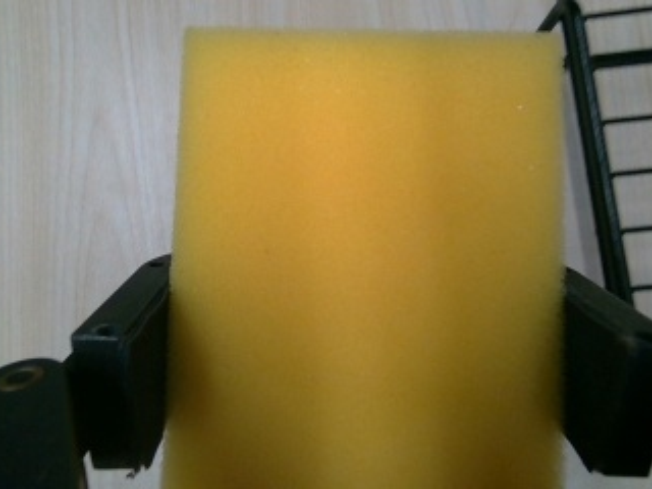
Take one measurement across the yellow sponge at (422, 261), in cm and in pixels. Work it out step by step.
True size ≈ 6.7 cm
Opposite edges: (174, 259), (559, 263)
Size in the image = √((559 - 174)² + (263 - 259)²) = 385 px
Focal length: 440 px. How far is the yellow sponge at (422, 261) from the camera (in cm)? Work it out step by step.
Distance = focal length · true size / size in the image = 440 · 6.7 / 385 = 7.7 cm
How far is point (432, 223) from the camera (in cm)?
7.6
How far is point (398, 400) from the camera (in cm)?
7.6
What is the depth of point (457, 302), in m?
0.076
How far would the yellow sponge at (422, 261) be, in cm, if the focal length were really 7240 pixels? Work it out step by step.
Distance = focal length · true size / size in the image = 7240 · 6.7 / 385 = 126.0 cm
